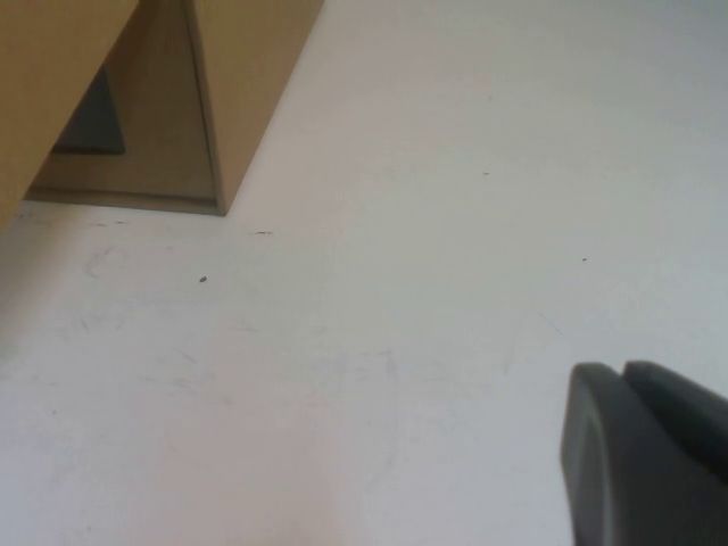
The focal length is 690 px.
Checking: how far is the box seen at (245, 68) from my camera right now?

The box seen at (245, 68) sits 39.2 cm from the camera.

I want to know how far the box seen at (245, 68) is from the surface at (397, 336).

The Euclidean distance from the box seen at (245, 68) to the surface at (397, 336) measures 18.5 cm.

Quick check: how far is the surface at (465, 422) from the surface at (38, 257)?

The distance from the surface at (465, 422) to the surface at (38, 257) is 23.3 cm.

From this vantage point, how far off is the surface at (243, 319)?

Measured from the camera, the surface at (243, 319) is 32.3 cm away.

What is the depth value of the surface at (465, 422)?

Along the camera's viewing axis, the surface at (465, 422) is 27.9 cm out.

From where the camera is, is the surface at (23, 498) the more distant one compared to the surface at (38, 257)? Yes or no?

no

At what distance from the camera does the surface at (397, 336) appear?

The camera's distance to the surface at (397, 336) comes out to 31.5 cm.

